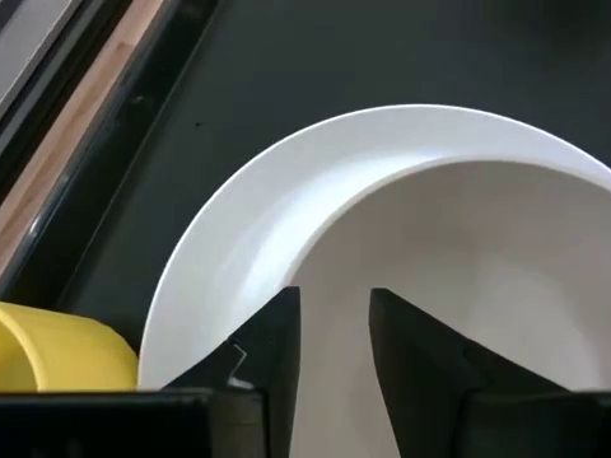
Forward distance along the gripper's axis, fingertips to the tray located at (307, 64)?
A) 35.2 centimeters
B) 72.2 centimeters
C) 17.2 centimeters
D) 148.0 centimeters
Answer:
C
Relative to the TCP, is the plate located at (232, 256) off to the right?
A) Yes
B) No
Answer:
B
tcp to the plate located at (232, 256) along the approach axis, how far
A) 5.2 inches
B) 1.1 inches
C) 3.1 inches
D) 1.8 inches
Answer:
C
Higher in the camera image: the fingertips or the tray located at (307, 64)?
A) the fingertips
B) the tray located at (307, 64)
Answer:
B
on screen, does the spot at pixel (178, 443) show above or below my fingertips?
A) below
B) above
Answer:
A
